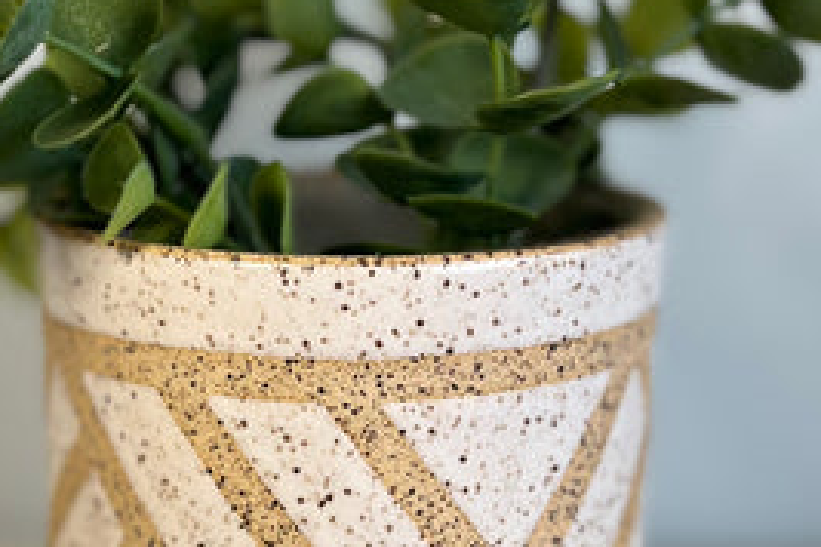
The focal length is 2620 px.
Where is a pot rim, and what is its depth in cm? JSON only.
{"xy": [604, 238], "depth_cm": 42.6}
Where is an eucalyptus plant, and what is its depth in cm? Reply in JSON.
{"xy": [210, 4], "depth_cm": 45.6}
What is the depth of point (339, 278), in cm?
40.6
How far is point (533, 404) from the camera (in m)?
0.420
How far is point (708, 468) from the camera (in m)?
0.611
